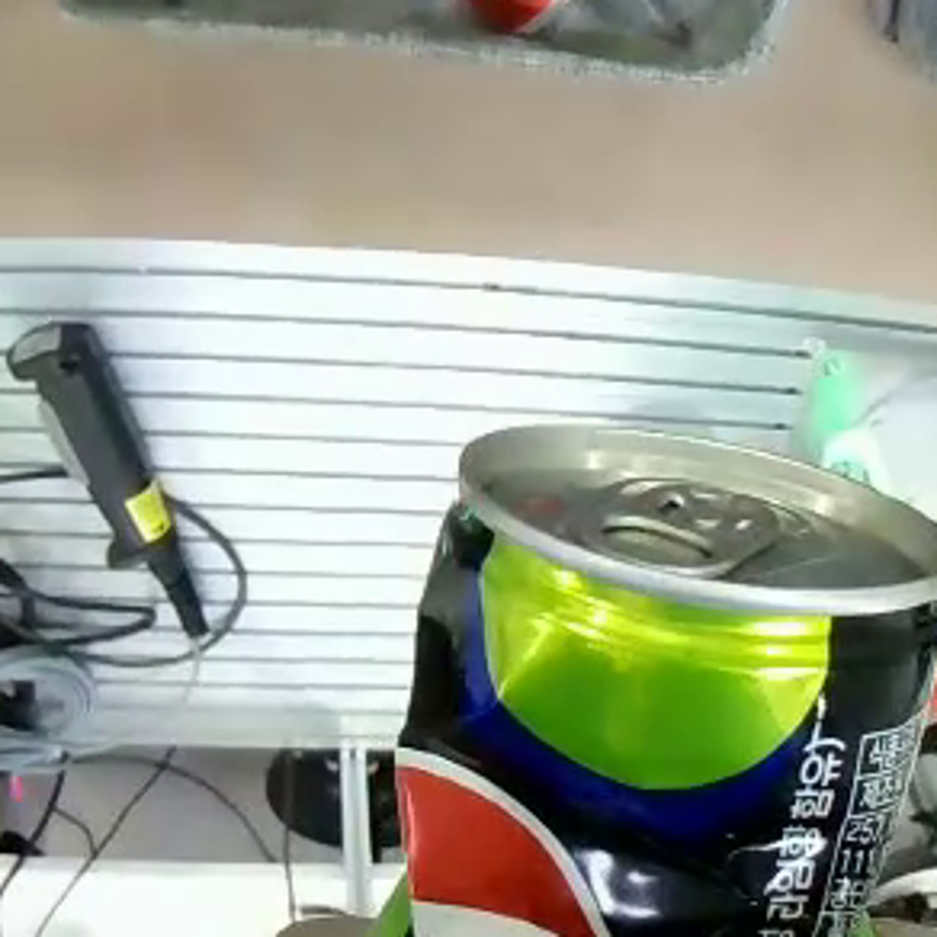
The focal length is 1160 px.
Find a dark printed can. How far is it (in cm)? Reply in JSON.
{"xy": [678, 633], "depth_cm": 10.7}
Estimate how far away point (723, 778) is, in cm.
10.9
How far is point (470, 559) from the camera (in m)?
0.118
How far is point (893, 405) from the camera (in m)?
0.745
